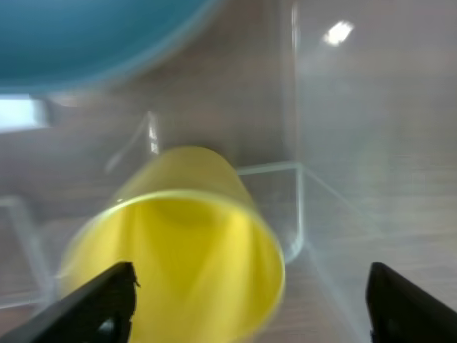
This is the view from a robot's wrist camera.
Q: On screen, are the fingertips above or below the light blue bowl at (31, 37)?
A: below
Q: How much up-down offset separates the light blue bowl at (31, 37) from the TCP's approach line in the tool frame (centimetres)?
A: 6.1 up
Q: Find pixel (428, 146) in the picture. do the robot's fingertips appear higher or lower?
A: lower
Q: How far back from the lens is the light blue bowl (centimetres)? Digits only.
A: 13.4
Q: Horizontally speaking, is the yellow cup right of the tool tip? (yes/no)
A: no
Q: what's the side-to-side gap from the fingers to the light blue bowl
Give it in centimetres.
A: 9.2 to the left
